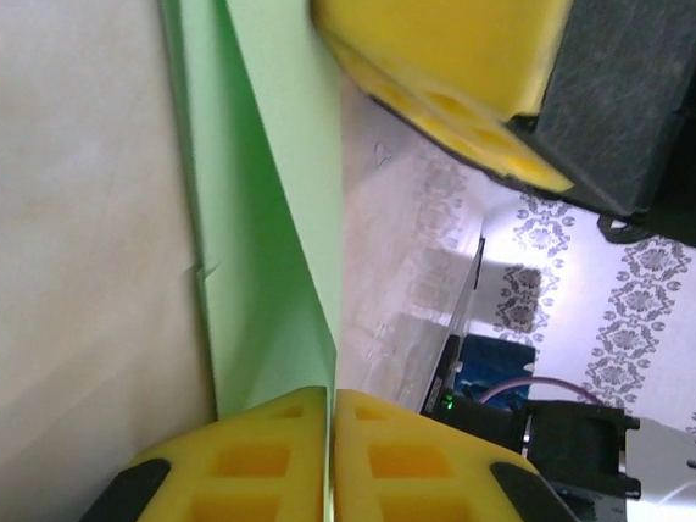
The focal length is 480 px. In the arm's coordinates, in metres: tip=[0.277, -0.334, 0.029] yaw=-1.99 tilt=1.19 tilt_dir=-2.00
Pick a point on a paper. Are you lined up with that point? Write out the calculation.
Paper: pixel (262, 196)
Going straight down, the gripper lands at: (282, 397)
Error right in the picture ≈ -0.002 m
Error up in the picture ≈ 0.044 m
Picture right, in the arm's axes = (cos(yaw), sin(yaw)) = (cos(-1.99), sin(-1.99)) = (-0.407, -0.913)
Picture up, in the arm's axes = (-sin(yaw), cos(yaw)) = (0.913, -0.407)
Move = error right × picture right + error up × picture up = -0.002 × (-0.407, -0.913) + 0.044 × (0.913, -0.407) = (0.041, -0.016) m
New position = tip + move = (0.277, -0.334) + (0.041, -0.016) = (0.318, -0.350) m
Length of the move = √(0.041² + (-0.016)²) = 0.044 m
Lined up (within 0.02 m)? 0.044 ≥ 0.02, so no
